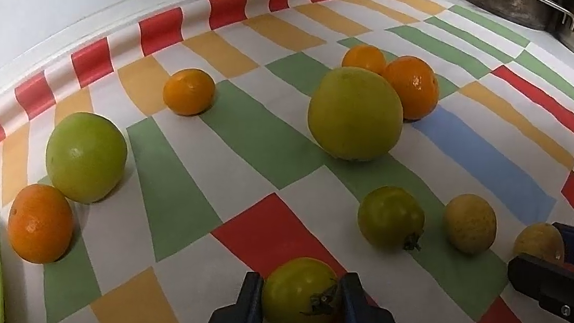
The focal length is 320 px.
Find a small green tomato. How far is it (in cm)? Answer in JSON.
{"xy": [300, 295], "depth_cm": 10.2}
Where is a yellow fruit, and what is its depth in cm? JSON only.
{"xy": [470, 222], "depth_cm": 12.4}
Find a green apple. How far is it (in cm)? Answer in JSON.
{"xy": [85, 157], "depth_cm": 13.4}
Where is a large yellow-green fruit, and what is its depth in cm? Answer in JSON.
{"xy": [354, 113], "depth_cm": 14.3}
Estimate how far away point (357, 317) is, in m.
0.091
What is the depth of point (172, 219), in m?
0.151
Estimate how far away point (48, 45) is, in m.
0.205
